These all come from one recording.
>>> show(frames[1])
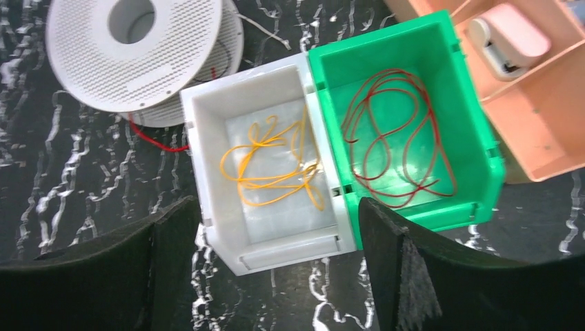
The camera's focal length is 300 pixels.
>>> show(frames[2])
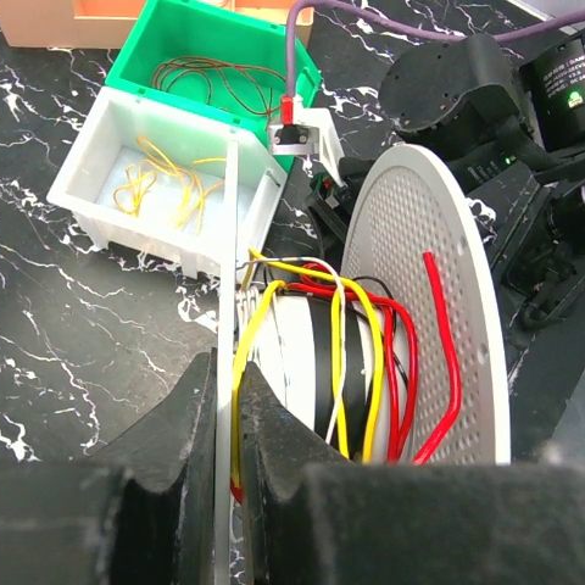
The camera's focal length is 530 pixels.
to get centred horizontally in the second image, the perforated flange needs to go left.
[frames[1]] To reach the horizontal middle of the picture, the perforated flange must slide right.
